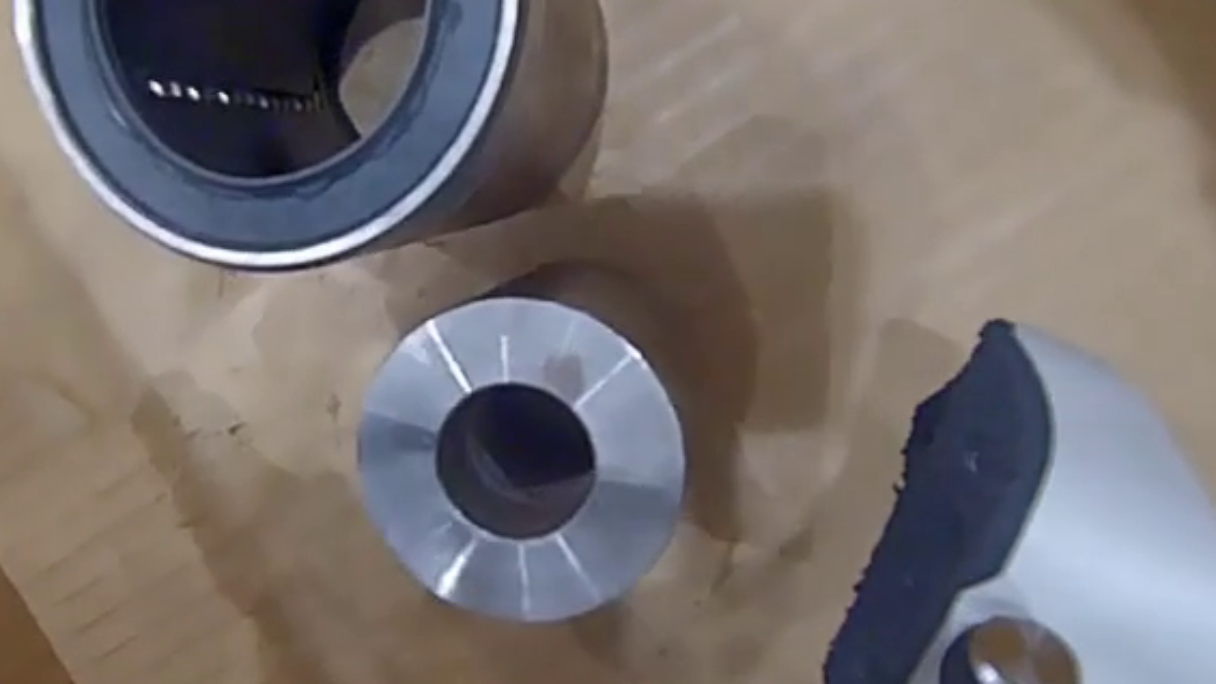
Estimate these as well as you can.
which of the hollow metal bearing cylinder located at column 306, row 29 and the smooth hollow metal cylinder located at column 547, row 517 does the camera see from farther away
hollow metal bearing cylinder
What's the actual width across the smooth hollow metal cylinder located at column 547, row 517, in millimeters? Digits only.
37
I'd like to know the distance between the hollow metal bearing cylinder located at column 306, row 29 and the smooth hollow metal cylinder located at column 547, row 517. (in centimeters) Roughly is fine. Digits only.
8
